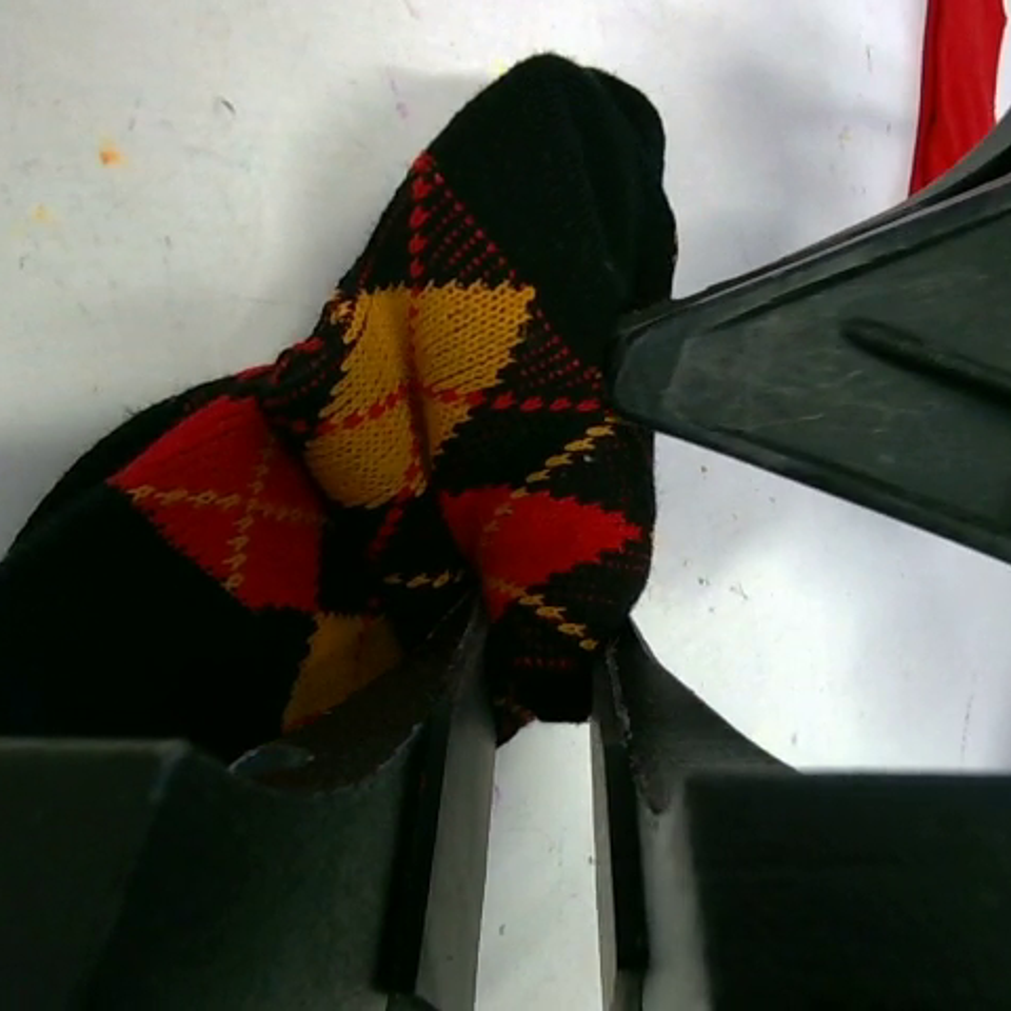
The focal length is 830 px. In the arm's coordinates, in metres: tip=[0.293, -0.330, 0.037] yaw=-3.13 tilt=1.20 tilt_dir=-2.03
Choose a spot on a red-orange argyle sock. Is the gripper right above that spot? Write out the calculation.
Red-orange argyle sock: at (243, 557)
Spot straight below the gripper: (451, 605)
Error right in the picture ≈ -0.050 m
Error up in the picture ≈ 0.008 m
Picture right, in the arm's axes = (cos(yaw), sin(yaw)) = (cos(-3.13), sin(-3.13)) = (-1.000, -0.012)
Picture up, in the arm's axes = (-sin(yaw), cos(yaw)) = (0.012, -1.000)
Move = error right × picture right + error up × picture up = -0.050 × (-1.000, -0.012) + 0.008 × (0.012, -1.000) = (0.050, -0.007) m
Target = tip + move = (0.293, -0.330) + (0.050, -0.007) = (0.343, -0.337) m
Length of the move = √(0.050² + (-0.007)²) = 0.050 m
Lined up (within 0.02 m)? 0.050 ≥ 0.02, so no
